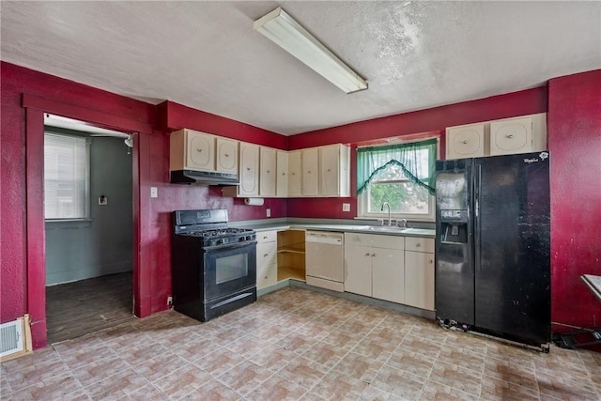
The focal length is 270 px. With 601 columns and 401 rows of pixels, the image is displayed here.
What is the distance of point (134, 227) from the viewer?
3182 millimetres

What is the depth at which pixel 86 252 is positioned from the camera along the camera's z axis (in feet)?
15.2

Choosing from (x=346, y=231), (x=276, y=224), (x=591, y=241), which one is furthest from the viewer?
(x=276, y=224)

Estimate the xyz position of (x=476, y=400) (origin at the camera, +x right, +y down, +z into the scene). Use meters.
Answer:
(1.15, 1.31, 1.79)

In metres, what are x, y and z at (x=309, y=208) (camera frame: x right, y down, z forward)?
(0.16, 0.13, 4.77)

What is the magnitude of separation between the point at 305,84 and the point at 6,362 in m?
3.52

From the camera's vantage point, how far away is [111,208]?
4945mm

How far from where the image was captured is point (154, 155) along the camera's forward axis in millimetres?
3260

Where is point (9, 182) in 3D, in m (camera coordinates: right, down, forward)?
(-2.47, -0.15, 2.33)

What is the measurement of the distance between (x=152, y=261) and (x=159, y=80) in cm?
199

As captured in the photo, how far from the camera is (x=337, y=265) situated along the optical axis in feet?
12.2

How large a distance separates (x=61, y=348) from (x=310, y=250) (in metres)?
2.81

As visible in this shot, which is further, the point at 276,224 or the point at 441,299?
the point at 276,224

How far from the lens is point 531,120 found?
2.76 m

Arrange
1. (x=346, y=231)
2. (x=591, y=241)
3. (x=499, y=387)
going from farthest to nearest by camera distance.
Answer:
(x=346, y=231), (x=591, y=241), (x=499, y=387)

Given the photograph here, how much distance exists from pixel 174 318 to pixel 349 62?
318 cm

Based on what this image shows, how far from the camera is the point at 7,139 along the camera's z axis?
2.31 meters

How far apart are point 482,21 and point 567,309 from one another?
2640 millimetres

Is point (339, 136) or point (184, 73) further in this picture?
point (339, 136)

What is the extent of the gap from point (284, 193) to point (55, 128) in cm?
370

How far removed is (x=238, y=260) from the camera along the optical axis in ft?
11.0

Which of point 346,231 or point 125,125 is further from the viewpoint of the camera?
point 346,231

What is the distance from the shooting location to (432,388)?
75.4 inches
